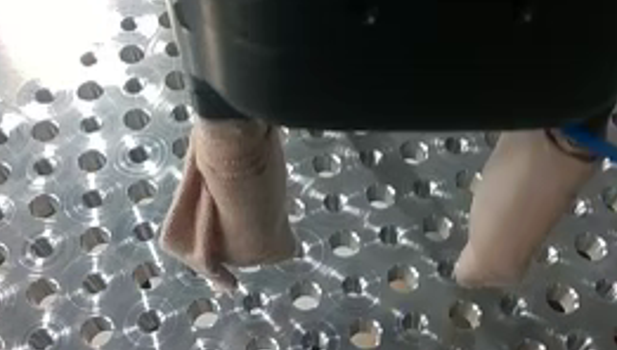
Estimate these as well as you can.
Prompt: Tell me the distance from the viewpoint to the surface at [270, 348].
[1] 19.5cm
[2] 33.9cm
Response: [1] 19.5cm

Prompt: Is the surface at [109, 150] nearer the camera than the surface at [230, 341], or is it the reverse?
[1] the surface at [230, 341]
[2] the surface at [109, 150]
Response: [1] the surface at [230, 341]

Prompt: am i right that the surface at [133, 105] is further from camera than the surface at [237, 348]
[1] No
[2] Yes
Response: [2] Yes

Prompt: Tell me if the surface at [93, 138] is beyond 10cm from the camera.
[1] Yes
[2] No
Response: [1] Yes

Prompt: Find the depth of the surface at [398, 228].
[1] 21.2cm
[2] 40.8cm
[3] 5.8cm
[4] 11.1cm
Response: [1] 21.2cm

